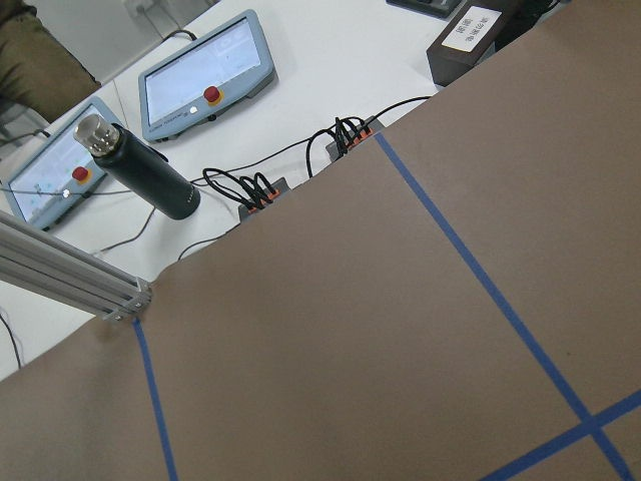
Tell me the distance from the viewpoint to the spot at pixel (x=474, y=184). (in inches)
20.7 inches from the camera.
Tell me the distance from the viewpoint to the spot at pixel (x=127, y=407). (in inches)
22.6 inches from the camera.
Tell me the distance from the viewpoint to the spot at pixel (x=297, y=407). (in inches)
19.4 inches from the camera.
Tell me the distance from the viewpoint to the spot at pixel (x=541, y=61). (in inches)
22.0 inches from the camera.
Tell me the distance from the viewpoint to the spot at pixel (x=610, y=133). (in inches)
19.3 inches from the camera.
Tell me the distance from the viewpoint to the spot at pixel (x=14, y=255). (in inches)
18.8 inches from the camera.
What's the camera depth reading for the spot at pixel (x=422, y=133)? (in inches)
Its depth is about 22.8 inches.
How far off is the spot at pixel (x=297, y=407) from the spot at pixel (x=474, y=184)? (in inches)
roughly 12.4 inches
